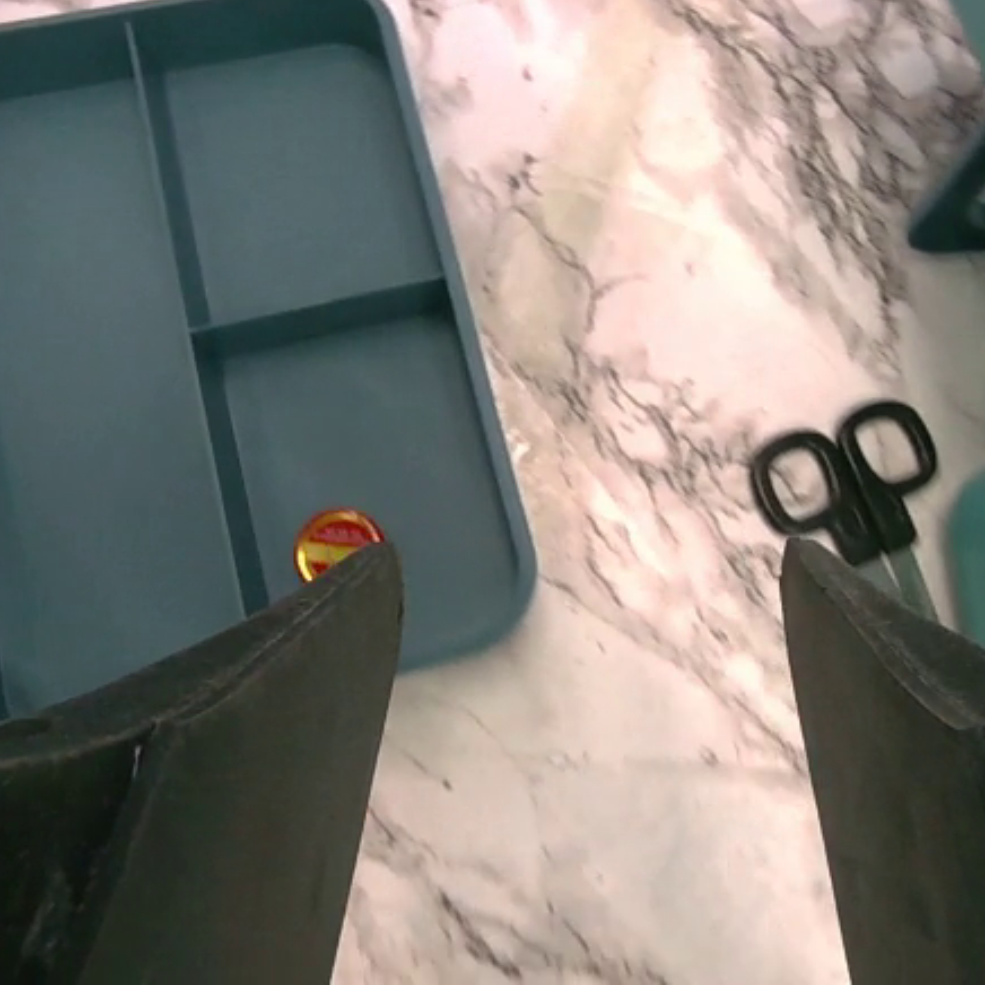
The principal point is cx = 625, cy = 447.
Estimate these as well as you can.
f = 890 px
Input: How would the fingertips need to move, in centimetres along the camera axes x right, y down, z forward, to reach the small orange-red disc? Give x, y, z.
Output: [-7.8, 0.6, 10.9]
